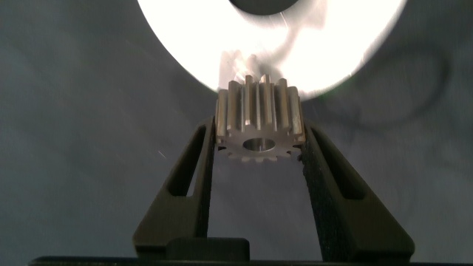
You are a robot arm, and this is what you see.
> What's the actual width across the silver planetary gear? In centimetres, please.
Around 3.9 cm.
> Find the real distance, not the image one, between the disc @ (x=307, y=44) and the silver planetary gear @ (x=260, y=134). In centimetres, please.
Around 6.6 cm.
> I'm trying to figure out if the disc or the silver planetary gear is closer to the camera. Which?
The silver planetary gear.
